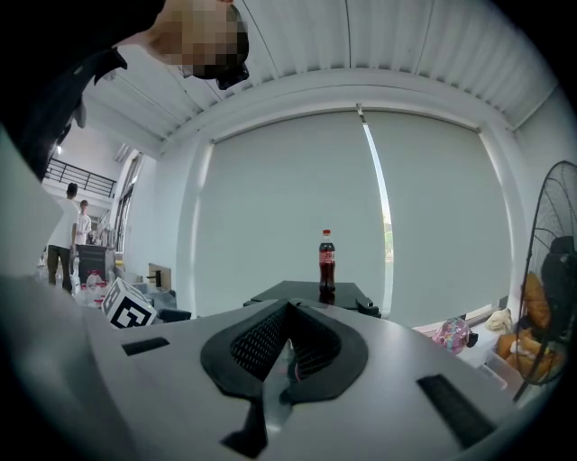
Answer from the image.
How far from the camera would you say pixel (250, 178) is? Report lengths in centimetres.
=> 115.9
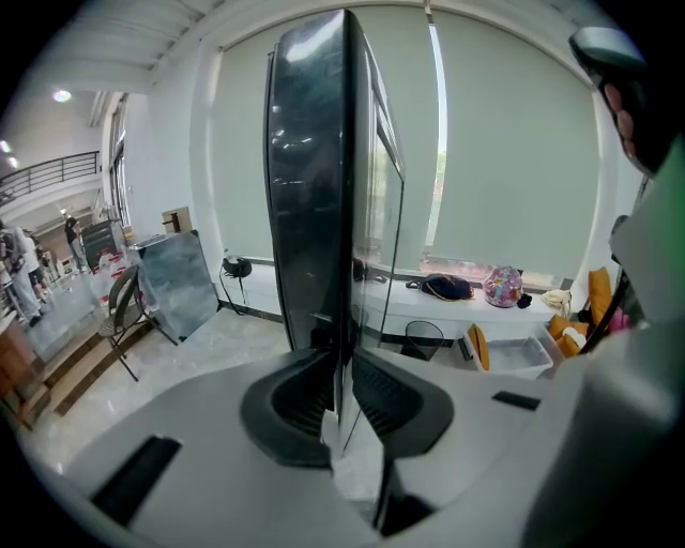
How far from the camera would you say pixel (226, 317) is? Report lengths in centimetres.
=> 125.7
